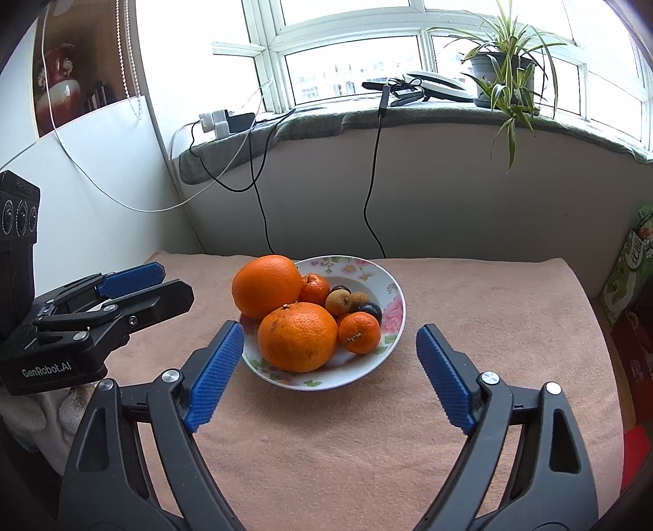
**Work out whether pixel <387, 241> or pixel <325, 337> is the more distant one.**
Pixel <387, 241>

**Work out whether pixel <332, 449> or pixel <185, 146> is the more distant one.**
Pixel <185, 146>

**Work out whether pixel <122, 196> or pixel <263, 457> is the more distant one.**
Pixel <122, 196>

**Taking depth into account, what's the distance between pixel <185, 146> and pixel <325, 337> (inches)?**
24.5 in

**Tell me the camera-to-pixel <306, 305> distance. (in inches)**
8.8 in

